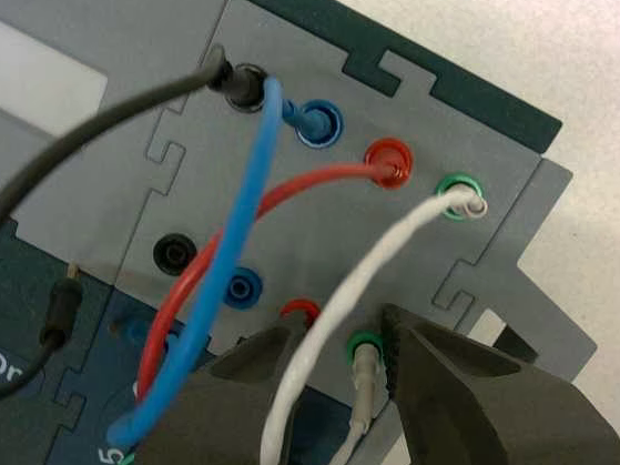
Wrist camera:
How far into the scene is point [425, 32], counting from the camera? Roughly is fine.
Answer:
21 centimetres
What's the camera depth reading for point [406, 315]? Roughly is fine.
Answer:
13 centimetres
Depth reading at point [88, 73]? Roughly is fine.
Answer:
14 centimetres
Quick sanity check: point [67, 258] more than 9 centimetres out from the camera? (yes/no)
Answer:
yes
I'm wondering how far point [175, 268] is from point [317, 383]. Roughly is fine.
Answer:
6 centimetres
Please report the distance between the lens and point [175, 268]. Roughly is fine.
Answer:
15 centimetres
